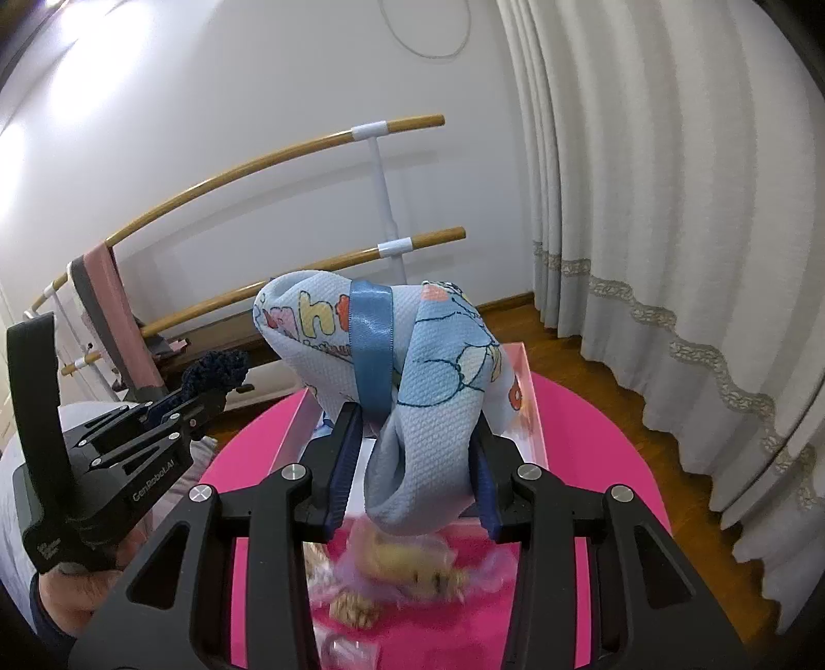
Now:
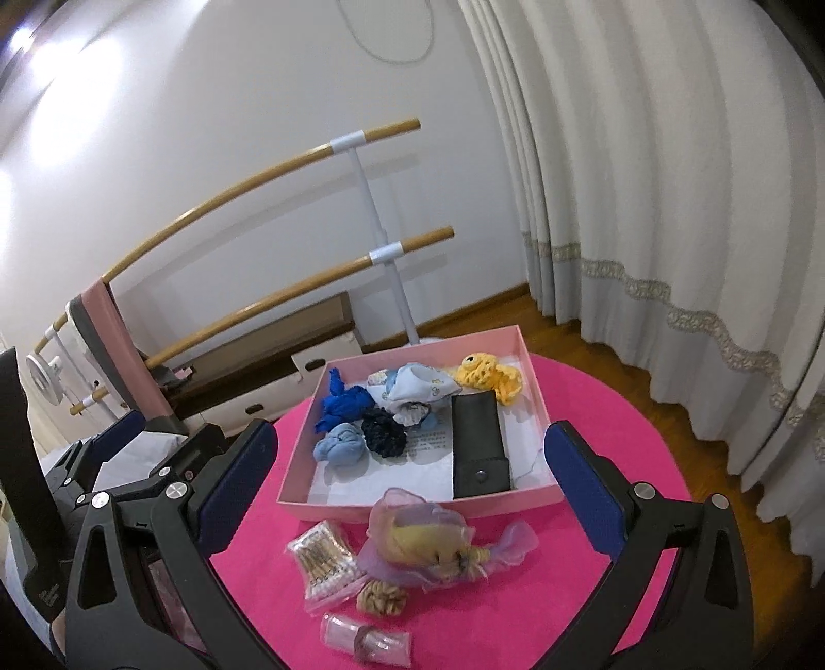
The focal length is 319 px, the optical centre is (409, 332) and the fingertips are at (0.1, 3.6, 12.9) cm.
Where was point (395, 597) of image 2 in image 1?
[369, 611]
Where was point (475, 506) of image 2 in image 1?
[459, 531]
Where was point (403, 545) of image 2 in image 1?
[382, 561]
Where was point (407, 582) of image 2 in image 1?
[382, 597]
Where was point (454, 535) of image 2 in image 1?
[435, 558]
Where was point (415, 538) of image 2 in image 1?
[395, 556]
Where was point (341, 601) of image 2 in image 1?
[315, 607]
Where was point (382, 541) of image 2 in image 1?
[361, 553]
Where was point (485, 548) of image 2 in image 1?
[465, 572]
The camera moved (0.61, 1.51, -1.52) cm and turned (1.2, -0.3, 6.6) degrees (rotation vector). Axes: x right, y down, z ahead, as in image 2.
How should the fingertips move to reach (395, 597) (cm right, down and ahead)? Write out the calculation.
Same point in image 1: (369, 611)
Lens distortion: too large to triangulate
Depth by eye ≈ 20.5 cm
Right of the camera ≈ -1.2 cm
Down from the camera ≈ 23.0 cm
From the fingertips = (right, down, depth) - fingertips = (-1.2, 23.0, 20.5) - (0.1, 3.6, 12.9) = (-1.3, 19.4, 7.6) cm
Between the fingers? no
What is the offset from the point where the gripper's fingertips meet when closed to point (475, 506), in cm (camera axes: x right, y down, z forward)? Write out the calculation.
Same point in image 1: (459, 531)
Lens distortion: too large to triangulate
Depth by eye ≈ 25.5 cm
Right of the camera ≈ 6.0 cm
Down from the camera ≈ 15.8 cm
From the fingertips = (right, down, depth) - fingertips = (6.0, 15.8, 25.5) - (0.1, 3.6, 12.9) = (5.9, 12.2, 12.6) cm
Between the fingers? no
